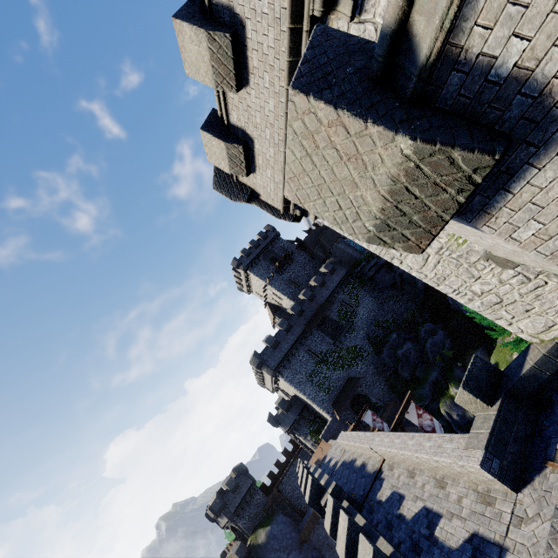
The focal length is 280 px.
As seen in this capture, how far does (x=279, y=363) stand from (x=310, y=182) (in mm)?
36895

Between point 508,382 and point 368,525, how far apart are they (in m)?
7.78

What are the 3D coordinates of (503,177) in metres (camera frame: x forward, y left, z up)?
(2.40, -1.93, 0.87)

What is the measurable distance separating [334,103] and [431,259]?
764 centimetres

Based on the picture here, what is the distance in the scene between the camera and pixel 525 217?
2.52 meters

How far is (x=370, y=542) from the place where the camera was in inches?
321

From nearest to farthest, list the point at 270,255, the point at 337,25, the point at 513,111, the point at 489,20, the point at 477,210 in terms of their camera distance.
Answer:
the point at 489,20
the point at 513,111
the point at 477,210
the point at 337,25
the point at 270,255

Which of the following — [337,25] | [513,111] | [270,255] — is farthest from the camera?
[270,255]

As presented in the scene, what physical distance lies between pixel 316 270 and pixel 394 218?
49189mm

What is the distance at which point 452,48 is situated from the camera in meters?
2.02

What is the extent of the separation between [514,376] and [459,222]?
26.7ft

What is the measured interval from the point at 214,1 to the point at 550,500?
14.1m

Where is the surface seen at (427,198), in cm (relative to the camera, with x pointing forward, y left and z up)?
(254, -135, 74)

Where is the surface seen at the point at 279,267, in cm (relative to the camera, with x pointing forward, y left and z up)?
(5144, -8, 217)

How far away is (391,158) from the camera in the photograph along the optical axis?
2334 millimetres

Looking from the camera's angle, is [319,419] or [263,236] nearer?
[319,419]

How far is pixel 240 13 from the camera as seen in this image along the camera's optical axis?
254 inches

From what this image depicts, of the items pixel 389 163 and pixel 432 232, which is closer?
pixel 389 163

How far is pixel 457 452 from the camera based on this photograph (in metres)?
8.80

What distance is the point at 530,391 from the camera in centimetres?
827

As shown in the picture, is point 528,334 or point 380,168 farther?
point 528,334

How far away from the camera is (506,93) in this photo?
201 cm

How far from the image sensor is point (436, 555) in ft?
27.9
